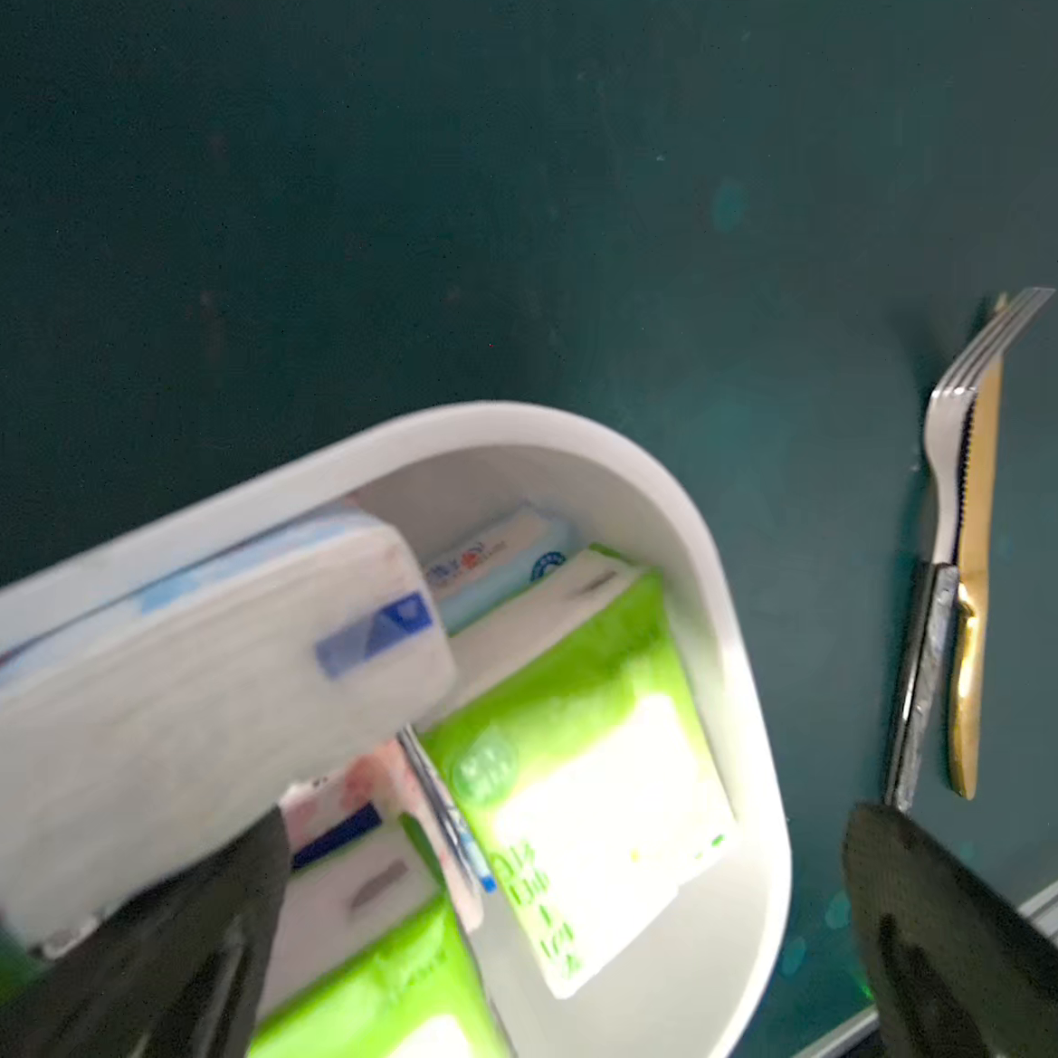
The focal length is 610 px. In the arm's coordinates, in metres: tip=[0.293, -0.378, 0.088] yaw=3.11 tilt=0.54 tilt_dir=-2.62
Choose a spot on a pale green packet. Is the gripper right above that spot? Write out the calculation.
Pale green packet: pixel (573, 761)
Going straight down, the gripper lands at: (532, 789)
Offset right in the image ≈ 0.008 m
Offset up in the image ≈ 0.003 m
Image right, in the arm's axes = (cos(yaw), sin(yaw)) = (cos(3.11), sin(3.11)) = (-1.000, 0.032)
Image up, in the arm's axes = (-sin(yaw), cos(yaw)) = (-0.032, -1.000)
Move = offset right × image right + offset up × image up = 0.008 × (-1.000, 0.032) + 0.003 × (-0.032, -1.000) = (-0.008, -0.003) m
New position = tip + move = (0.293, -0.378) + (-0.008, -0.003) = (0.285, -0.381) m
Distance to move = √((-0.008)² + (-0.003)²) = 0.009 m
Lined up (within 0.02 m)? 0.009 < 0.02, so yes
